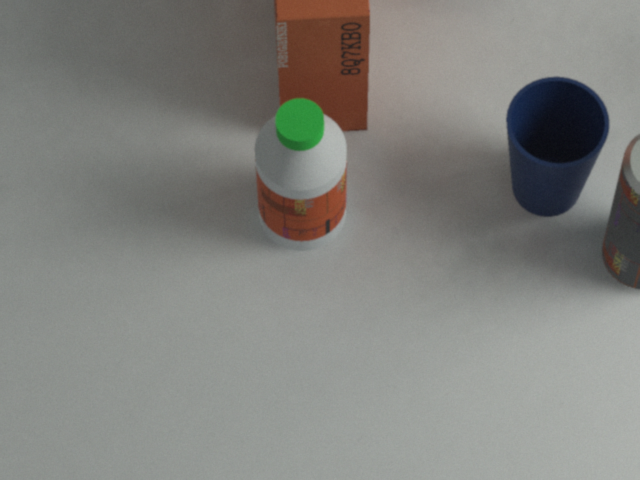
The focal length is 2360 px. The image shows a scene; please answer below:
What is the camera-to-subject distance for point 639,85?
160.4 centimetres

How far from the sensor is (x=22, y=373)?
151.6 cm

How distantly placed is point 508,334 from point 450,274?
0.056 m

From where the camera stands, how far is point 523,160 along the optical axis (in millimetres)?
1488

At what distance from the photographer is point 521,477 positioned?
58.40 inches

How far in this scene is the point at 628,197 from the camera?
1439 mm

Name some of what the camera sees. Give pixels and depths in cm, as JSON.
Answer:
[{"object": "bottle", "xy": [301, 176], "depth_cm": 146.7}]

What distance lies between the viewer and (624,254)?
1.500 meters

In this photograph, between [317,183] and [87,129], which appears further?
[87,129]

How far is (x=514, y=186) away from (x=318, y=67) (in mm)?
155

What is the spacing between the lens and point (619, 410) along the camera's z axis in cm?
150.3

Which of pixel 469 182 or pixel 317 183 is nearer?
pixel 317 183

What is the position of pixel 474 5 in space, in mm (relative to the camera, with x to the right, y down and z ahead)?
(107, -162, 1632)

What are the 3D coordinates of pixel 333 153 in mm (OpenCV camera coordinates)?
(8, -54, 1471)

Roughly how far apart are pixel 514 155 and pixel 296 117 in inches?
5.82

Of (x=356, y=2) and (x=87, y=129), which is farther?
(x=87, y=129)

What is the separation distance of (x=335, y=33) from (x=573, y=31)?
0.224 m

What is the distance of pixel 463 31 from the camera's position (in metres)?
1.623
